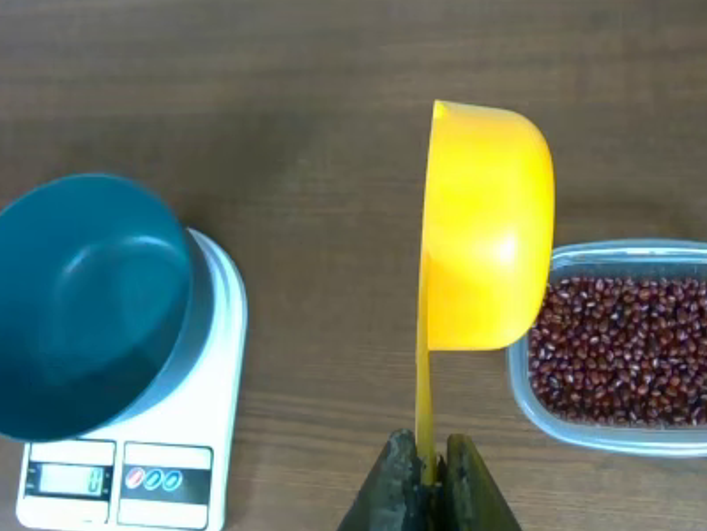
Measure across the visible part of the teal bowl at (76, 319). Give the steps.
Real span ≈ 16.2 cm
Edges: (30, 192), (112, 422)
Span in pixels = sqrt((112 - 30)^2 + (422 - 192)^2) = 244 px
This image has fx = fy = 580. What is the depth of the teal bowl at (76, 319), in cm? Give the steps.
Distance = focal length * real span / span in pixels = 580 * 16.2 / 244 = 38.5 cm
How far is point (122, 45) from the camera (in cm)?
53.8
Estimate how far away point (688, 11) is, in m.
0.47
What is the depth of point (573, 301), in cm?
36.6
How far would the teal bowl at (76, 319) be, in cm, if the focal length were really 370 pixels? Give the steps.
Distance = focal length * real span / span in pixels = 370 * 16.2 / 244 = 24.6 cm
